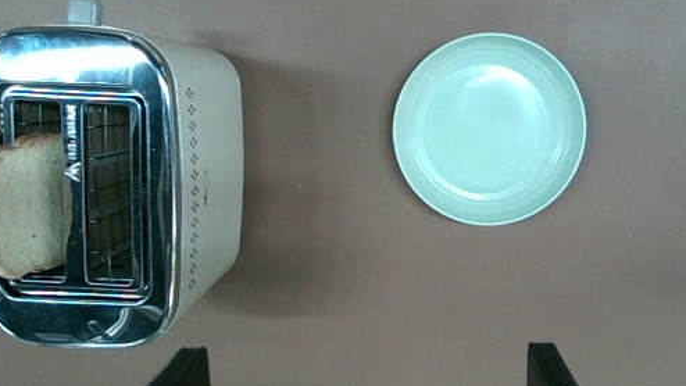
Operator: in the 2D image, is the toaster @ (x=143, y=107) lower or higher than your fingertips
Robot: In the 2D image, the toaster @ (x=143, y=107) appears higher than the fingertips.
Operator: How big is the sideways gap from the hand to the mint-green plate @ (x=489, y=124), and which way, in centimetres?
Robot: Close to 10 cm to the right.
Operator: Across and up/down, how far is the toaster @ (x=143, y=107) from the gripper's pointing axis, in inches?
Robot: Shift 7 in to the left and 3 in up.
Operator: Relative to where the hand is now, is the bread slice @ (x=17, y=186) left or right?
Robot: Easy: left.
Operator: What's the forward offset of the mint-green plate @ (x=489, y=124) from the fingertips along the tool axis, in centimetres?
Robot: 41 cm forward.
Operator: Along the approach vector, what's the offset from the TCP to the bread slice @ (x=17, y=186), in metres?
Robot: I'd say 0.22 m.
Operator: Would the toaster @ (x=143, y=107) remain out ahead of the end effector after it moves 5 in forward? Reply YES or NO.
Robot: YES
